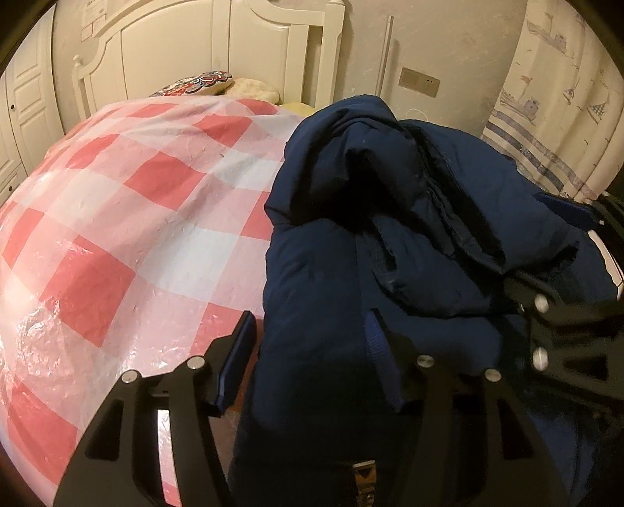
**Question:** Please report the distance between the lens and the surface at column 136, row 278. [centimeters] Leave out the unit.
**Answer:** 12.1

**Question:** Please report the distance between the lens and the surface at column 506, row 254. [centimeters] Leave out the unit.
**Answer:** 9.0

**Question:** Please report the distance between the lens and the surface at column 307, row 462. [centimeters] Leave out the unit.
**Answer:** 7.0

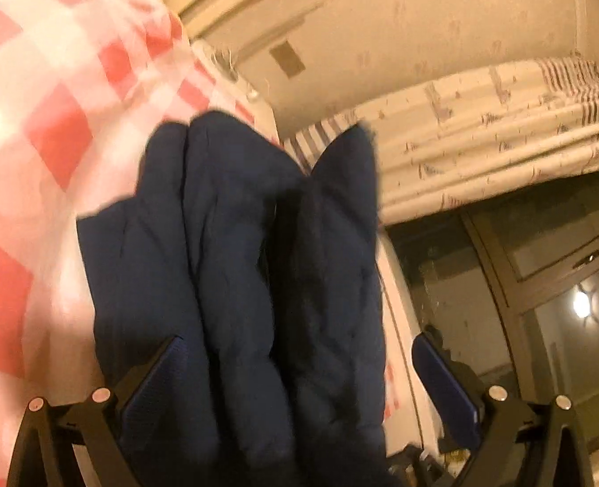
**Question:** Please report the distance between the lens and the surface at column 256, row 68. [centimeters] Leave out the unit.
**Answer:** 100.6

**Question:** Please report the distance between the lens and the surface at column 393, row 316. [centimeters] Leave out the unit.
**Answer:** 80.7

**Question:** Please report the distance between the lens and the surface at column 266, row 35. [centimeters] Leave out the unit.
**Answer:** 87.4

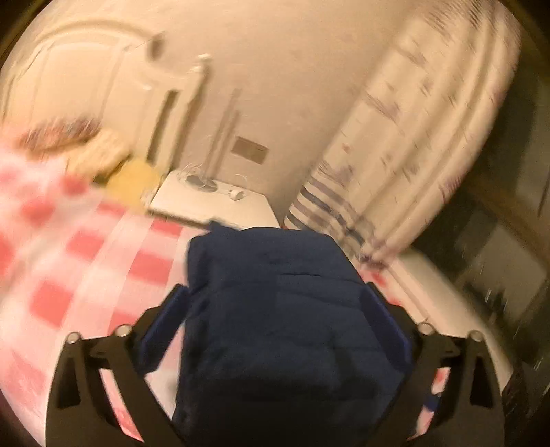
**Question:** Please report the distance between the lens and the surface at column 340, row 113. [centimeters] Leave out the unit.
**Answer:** 98.8

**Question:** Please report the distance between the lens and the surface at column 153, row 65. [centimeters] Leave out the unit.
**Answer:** 62.6

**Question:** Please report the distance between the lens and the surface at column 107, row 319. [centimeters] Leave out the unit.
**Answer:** 16.1

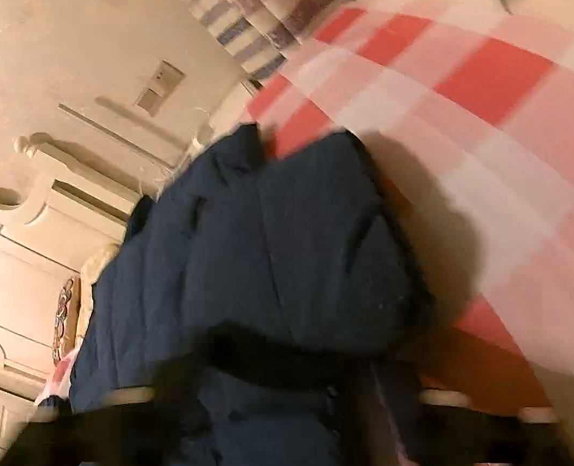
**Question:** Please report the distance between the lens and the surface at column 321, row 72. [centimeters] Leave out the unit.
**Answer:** 27.8

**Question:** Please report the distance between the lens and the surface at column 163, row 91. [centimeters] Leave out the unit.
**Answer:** 95.0

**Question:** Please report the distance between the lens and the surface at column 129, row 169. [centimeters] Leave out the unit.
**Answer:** 106.2

